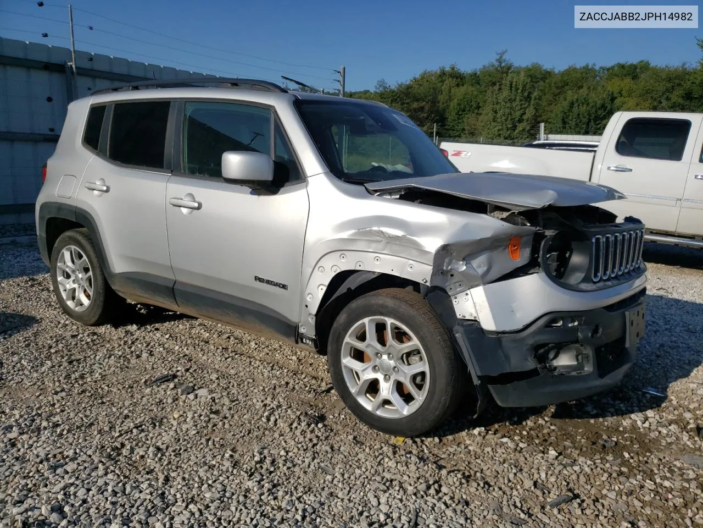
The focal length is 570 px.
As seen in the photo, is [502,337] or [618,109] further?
[618,109]

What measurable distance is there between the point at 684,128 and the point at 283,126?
7362 millimetres

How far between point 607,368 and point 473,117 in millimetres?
54813

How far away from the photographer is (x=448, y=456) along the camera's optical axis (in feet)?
10.2

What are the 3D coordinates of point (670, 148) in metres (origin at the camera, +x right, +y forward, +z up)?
(4.80, 8.61, 1.74)

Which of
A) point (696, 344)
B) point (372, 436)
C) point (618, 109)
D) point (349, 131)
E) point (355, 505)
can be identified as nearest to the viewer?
point (355, 505)

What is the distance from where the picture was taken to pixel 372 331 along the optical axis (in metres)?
3.26

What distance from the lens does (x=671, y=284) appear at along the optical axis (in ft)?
24.4

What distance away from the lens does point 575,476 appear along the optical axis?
9.70ft

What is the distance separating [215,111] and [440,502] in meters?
2.95

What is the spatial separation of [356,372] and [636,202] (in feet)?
22.7

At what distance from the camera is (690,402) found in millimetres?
3861

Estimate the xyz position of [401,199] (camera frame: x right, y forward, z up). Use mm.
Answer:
(282, 3248, 366)

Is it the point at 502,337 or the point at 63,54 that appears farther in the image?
the point at 63,54

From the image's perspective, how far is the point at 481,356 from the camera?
2.88 meters

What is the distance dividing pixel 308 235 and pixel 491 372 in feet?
4.34

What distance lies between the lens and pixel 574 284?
3.04m

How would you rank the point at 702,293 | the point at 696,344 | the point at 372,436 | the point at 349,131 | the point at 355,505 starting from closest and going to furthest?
the point at 355,505 → the point at 372,436 → the point at 349,131 → the point at 696,344 → the point at 702,293

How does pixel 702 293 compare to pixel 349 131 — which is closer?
pixel 349 131

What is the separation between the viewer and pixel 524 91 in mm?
42094

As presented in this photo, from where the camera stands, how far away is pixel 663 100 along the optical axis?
49562mm

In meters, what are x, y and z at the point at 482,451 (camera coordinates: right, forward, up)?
(0.73, 3.17, -1.04)

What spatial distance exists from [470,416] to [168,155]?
2.83 meters
